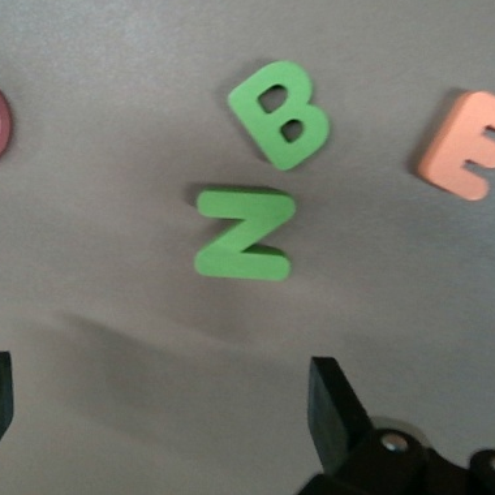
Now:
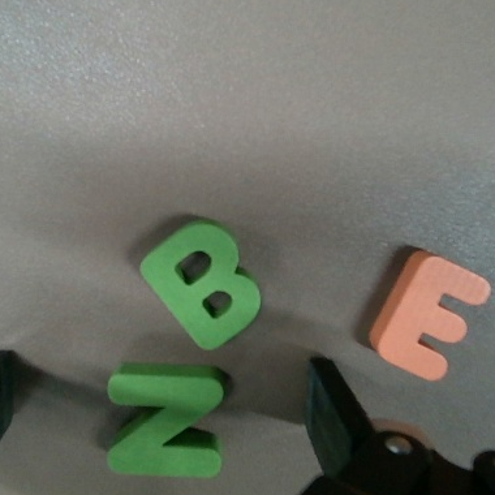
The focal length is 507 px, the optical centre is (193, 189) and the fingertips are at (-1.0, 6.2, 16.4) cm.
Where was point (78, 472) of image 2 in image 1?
[170, 275]
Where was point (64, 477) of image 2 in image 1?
[158, 280]
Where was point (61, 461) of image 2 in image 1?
[156, 267]
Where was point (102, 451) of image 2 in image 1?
[190, 256]
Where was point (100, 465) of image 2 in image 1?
[189, 268]
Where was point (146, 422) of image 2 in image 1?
[228, 232]
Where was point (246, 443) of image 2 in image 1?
[311, 257]
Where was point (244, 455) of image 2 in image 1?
[308, 267]
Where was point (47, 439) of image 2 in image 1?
[145, 248]
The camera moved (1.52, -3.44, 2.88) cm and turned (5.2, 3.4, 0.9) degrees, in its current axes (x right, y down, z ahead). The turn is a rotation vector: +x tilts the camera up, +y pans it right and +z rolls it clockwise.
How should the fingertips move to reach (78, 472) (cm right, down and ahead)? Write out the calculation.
In image 1: (170, 275)
Lens distortion: small
Without the rotation = (170, 275) rotated by (-5.2, -3.4, -0.9) degrees = (141, 324)
Parallax in y = 324 - 472 = -148 px
Pixels from centre = 324 - 189 = 135 px
Depth = (focal length * move down - pixels from centre * move ahead) / parallax = (507 * (-3.44) - 135 * 2.88) / (-148) = (-1744.08 - 388.8) / (-148) = -2132.88 / (-148) = 14.4 cm
Right of the camera = (x - centre x) * depth / focal length = (78 - 193) * 14.4 / 507 = -3.3 cm
Down from the camera = (y - centre y) * depth / focal length = (472 - 189) * 14.4 / 507 = 8.0 cm
From the fingertips = (right, down, depth) - fingertips = (-3.3, 8.0, 14.4) - (-1.0, 6.2, 16.4) = (-2.3, 1.8, -2.0) cm
Between the fingers? maybe
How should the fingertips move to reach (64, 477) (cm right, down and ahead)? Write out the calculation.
In image 1: (158, 280)
Lens distortion: small
Without the rotation = (158, 280) rotated by (-5.2, -3.4, -0.9) degrees = (128, 330)
Parallax in y = 330 - 477 = -147 px
Pixels from centre = 330 - 189 = 141 px
Depth = (focal length * move down - pixels from centre * move ahead) / parallax = (507 * (-3.44) - 141 * 2.88) / (-147) = (-1744.08 - 406.08) / (-147) = -2150.16 / (-147) = 14.6 cm
Right of the camera = (x - centre x) * depth / focal length = (64 - 193) * 14.6 / 507 = -3.7 cm
Down from the camera = (y - centre y) * depth / focal length = (477 - 189) * 14.6 / 507 = 8.3 cm
From the fingertips = (right, down, depth) - fingertips = (-3.7, 8.3, 14.6) - (-1.0, 6.2, 16.4) = (-2.7, 2.1, -1.8) cm
Between the fingers? no
